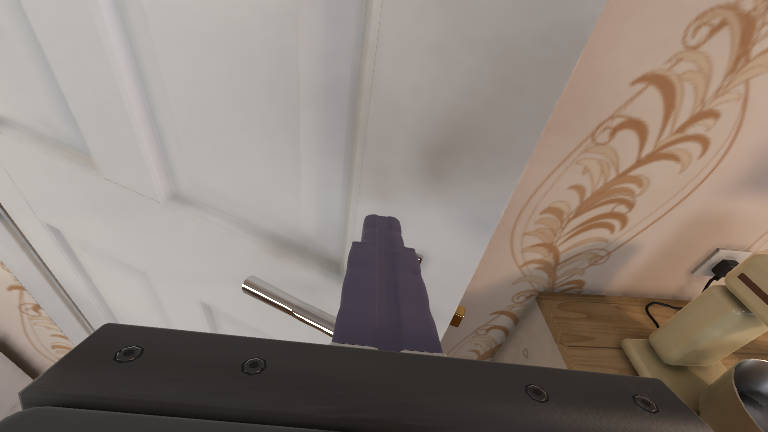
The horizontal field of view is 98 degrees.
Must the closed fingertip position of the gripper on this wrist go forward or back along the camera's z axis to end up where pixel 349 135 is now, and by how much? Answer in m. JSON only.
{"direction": "forward", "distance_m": 0.041}

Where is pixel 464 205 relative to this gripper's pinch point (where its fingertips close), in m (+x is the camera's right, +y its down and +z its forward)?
(0.058, -0.018, 0.022)

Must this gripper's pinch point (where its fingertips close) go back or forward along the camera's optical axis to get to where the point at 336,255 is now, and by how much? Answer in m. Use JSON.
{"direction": "forward", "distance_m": 0.125}

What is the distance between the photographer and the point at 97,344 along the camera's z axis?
6.7 cm

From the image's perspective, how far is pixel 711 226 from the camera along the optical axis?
27.07 inches

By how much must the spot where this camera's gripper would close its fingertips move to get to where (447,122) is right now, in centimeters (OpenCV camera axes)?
(4.1, -6.7, -0.6)

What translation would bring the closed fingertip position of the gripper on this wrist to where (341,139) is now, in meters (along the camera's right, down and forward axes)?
(-0.030, -0.069, 0.045)

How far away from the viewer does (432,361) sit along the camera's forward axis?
75 mm

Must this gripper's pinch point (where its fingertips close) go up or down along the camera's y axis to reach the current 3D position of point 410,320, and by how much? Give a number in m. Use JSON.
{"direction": "down", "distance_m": 0.022}

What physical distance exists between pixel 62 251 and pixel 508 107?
2.625ft

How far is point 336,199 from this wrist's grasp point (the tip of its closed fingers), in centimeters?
9.3

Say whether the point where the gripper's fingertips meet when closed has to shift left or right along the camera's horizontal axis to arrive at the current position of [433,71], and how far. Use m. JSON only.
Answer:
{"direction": "right", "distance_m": 0.030}

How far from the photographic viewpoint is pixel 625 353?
703 millimetres

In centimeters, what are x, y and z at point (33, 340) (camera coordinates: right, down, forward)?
(-89.3, 31.7, 85.3)

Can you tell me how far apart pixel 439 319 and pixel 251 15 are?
0.278 m

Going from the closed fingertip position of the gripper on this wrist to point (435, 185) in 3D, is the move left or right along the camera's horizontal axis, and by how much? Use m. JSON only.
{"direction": "right", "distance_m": 0.038}

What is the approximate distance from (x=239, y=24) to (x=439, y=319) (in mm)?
280

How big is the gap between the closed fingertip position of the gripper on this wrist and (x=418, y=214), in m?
0.052

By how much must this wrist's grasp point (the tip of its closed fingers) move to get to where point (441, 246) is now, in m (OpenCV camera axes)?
(0.047, 0.013, 0.050)

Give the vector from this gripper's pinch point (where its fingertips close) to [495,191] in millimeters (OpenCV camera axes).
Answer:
(74, -27, 7)
